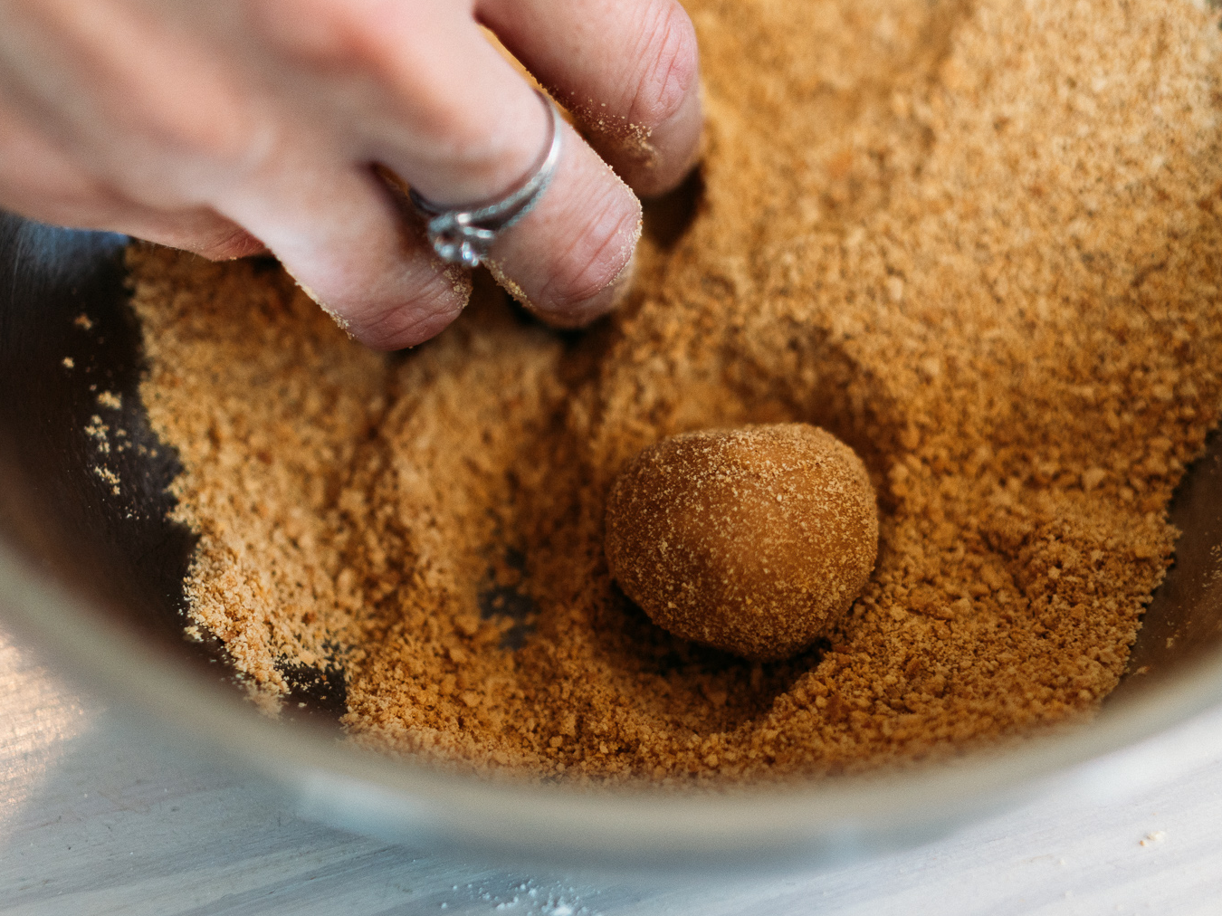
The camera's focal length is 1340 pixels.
Estimate the physical length of the silver ring from the picture. Report lengths in mm.
21 mm
Tell me how wide the coated dough ball at 744,537 is. Report lengths in mm.
34 mm
The coated dough ball at 744,537 and the silver ring at 492,214: distance in mm?
50 mm
